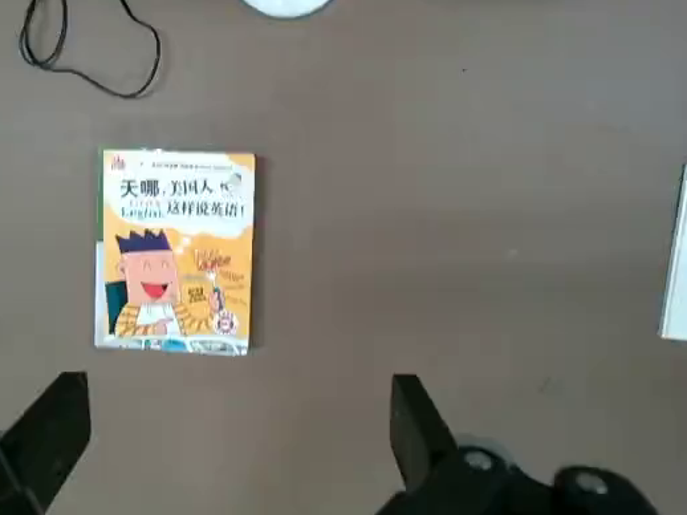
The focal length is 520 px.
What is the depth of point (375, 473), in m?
0.652
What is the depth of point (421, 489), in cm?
8.4
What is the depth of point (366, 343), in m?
0.635
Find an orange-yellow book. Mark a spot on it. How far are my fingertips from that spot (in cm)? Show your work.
Where the fingertips would meet: pixel (242, 381), depth ≈ 15.6 cm
Orange-yellow book: pixel (177, 251), depth ≈ 60.3 cm
Forward = object depth - fingertip depth = 60.3 - 15.6 = 44.7 cm
Right of the fingertips ≈ -10.1 cm
Down from the fingertips ≈ -0.7 cm
Distance = √(forward² + right² + down²) = √(44.7² + (-10.1)² + (-0.7)²) = 45.8 cm
